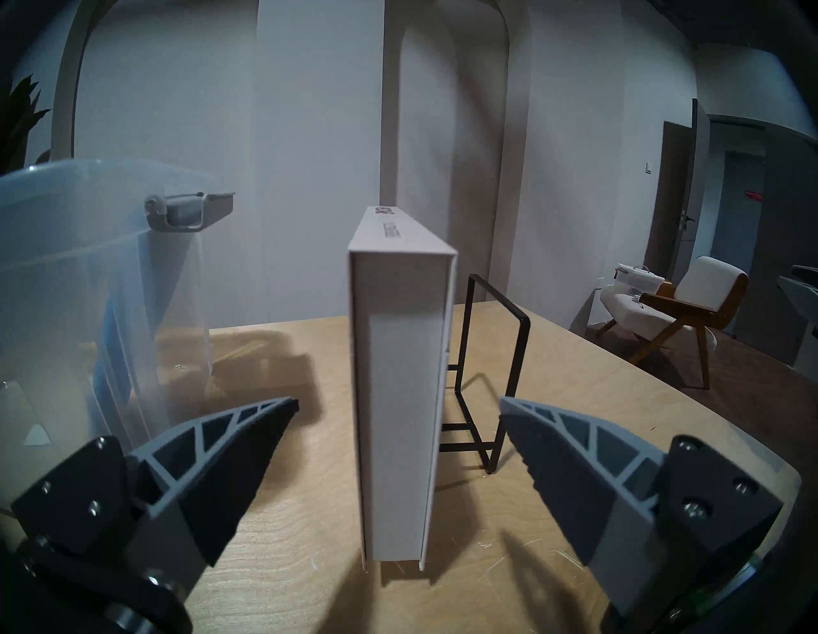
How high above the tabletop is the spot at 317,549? 0.00 m
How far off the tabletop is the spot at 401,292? 0.19 m
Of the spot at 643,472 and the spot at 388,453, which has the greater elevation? the spot at 643,472
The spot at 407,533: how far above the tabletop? 0.07 m
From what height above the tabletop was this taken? 0.21 m
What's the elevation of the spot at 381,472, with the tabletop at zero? 0.11 m
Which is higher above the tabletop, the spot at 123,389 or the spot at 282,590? the spot at 123,389
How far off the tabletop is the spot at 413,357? 0.16 m
